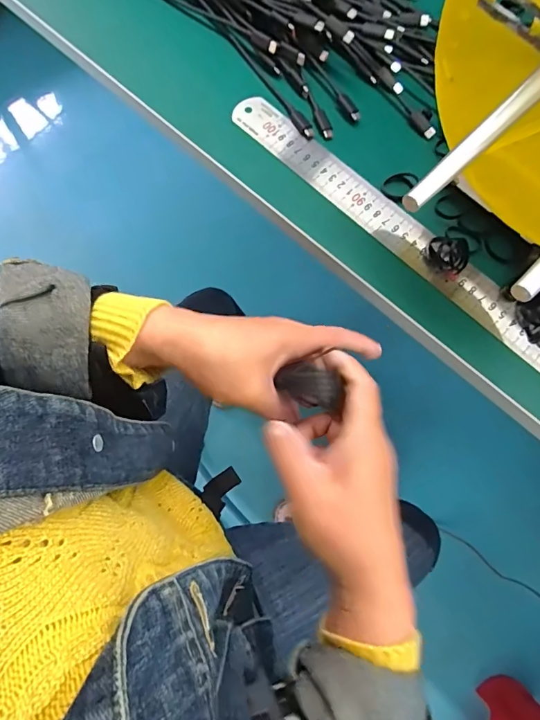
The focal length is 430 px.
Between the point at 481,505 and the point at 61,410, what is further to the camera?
the point at 481,505

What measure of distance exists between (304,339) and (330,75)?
282 mm

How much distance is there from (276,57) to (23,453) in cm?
40.1

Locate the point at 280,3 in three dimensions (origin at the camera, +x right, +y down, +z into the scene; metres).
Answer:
(0.010, -0.325, 0.394)

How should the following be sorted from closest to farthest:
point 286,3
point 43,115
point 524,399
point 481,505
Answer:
1. point 524,399
2. point 286,3
3. point 481,505
4. point 43,115

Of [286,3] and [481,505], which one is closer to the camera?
[286,3]

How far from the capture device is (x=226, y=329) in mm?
280

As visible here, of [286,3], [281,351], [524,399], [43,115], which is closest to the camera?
[281,351]

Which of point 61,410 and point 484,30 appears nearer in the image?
point 61,410

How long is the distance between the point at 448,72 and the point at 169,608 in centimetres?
31.0

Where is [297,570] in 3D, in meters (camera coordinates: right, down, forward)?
(0.029, 0.226, 0.466)

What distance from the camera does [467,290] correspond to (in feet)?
1.13

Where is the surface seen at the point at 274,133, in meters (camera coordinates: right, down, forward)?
(0.004, -0.200, 0.383)

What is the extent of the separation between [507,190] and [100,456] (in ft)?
0.93

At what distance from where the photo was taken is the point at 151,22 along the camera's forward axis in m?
0.49

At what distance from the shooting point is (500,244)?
1.173 feet

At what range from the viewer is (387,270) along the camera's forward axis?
0.37 metres

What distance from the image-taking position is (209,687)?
6.75 inches

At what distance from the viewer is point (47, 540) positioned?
0.18 metres

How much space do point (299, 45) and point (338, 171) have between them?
0.13 m

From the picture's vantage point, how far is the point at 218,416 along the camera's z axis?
105.3cm

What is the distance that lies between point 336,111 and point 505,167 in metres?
0.19

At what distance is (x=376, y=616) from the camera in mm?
218
